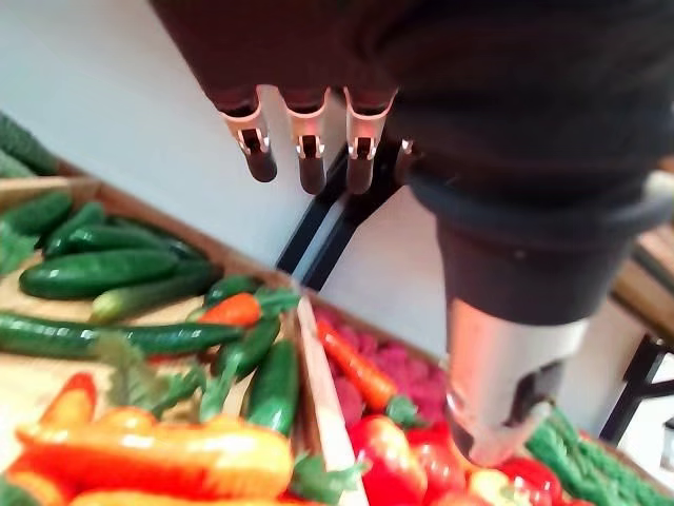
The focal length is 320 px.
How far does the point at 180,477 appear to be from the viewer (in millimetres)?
109

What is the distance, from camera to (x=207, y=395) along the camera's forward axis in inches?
7.20

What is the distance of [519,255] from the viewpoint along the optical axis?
2.42 inches

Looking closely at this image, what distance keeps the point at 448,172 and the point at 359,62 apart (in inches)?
1.09

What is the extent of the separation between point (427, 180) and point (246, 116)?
0.092m

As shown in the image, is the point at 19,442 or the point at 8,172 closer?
the point at 19,442

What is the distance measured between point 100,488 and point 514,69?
0.499 ft

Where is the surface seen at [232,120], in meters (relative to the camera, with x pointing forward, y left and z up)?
(0.131, 0.047, 0.058)

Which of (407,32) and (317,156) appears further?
(317,156)

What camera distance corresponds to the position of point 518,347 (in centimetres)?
7.5

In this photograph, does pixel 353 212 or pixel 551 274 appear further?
pixel 353 212

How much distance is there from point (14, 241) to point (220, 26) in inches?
11.45

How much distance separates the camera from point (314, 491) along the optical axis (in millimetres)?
138

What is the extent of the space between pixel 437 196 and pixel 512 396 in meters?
0.060

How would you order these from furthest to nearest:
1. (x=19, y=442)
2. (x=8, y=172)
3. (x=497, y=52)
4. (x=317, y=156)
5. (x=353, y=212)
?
(x=353, y=212)
(x=8, y=172)
(x=317, y=156)
(x=19, y=442)
(x=497, y=52)

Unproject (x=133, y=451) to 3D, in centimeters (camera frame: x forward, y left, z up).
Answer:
(10.8, 7.3, -6.5)

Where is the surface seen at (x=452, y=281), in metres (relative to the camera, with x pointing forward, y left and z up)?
(0.082, -0.027, -0.005)

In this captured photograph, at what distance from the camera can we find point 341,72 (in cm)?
6.8

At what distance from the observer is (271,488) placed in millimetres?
121

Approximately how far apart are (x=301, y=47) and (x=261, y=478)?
0.138 metres

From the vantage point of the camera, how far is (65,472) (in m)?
0.099

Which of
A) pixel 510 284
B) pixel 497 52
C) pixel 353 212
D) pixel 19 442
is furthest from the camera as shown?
pixel 353 212

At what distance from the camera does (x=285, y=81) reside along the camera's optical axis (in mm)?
76
